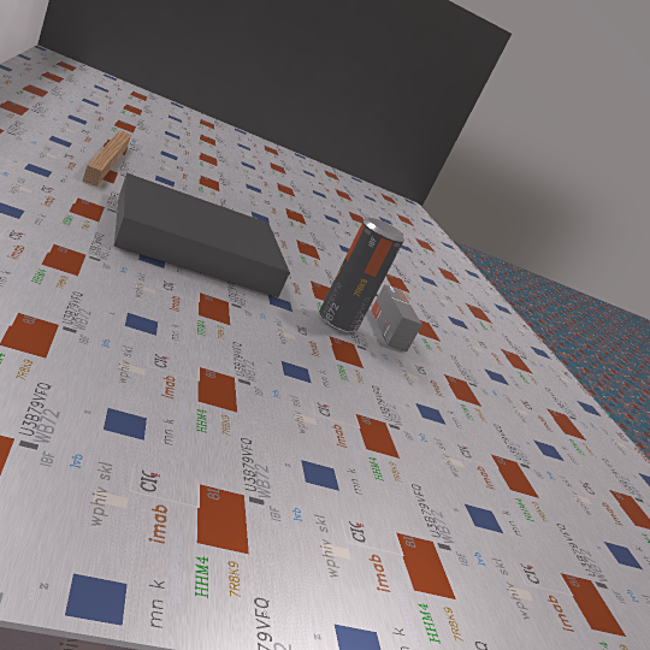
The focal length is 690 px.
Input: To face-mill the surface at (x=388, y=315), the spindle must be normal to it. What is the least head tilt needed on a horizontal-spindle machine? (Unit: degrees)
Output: approximately 0°
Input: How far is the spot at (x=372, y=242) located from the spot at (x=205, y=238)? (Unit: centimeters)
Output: approximately 19.4 cm
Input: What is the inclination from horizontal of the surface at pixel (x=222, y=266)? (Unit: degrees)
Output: approximately 90°
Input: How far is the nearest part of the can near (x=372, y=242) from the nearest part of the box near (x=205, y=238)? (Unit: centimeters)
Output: approximately 5.2 cm
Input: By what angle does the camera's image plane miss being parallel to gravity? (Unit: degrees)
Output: approximately 22°
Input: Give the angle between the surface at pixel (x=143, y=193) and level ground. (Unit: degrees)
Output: approximately 0°
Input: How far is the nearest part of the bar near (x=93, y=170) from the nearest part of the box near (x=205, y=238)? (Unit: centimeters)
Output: approximately 3.3 cm
